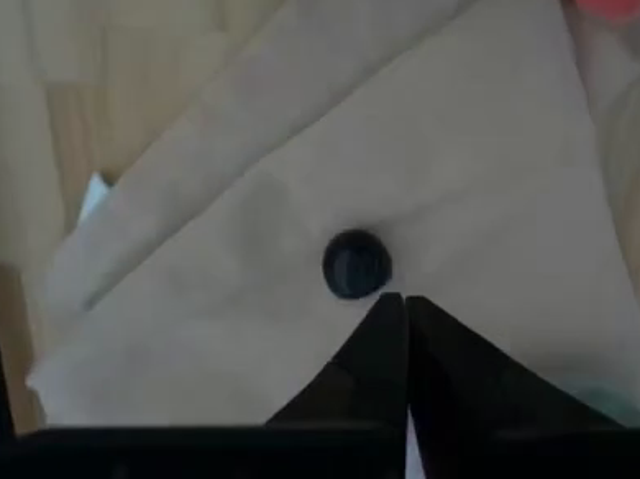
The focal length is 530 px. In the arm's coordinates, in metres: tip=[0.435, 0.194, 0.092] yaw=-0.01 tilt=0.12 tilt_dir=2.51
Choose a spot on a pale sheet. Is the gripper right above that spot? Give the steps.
Pale sheet: pixel (322, 146)
Where the gripper would land: (409, 217)
Offset right in the image ≈ -0.030 m
Offset up in the image ≈ 0.026 m
Image right, in the arm's axes = (cos(yaw), sin(yaw)) = (cos(-0.01), sin(-0.01)) = (1.000, -0.010)
Image up, in the arm's axes = (-sin(yaw), cos(yaw)) = (0.010, 1.000)
Move = offset right · image right + offset up · image up = -0.030 · (1.000, -0.010) + 0.026 · (0.010, 1.000) = (-0.030, 0.026) m
Goal = tip + move = (0.435, 0.194) + (-0.030, 0.026) = (0.405, 0.220) m
Length of the move = √((-0.030)² + 0.026²) = 0.040 m
Lined up (within 0.02 m)? 0.040 ≥ 0.02, so no
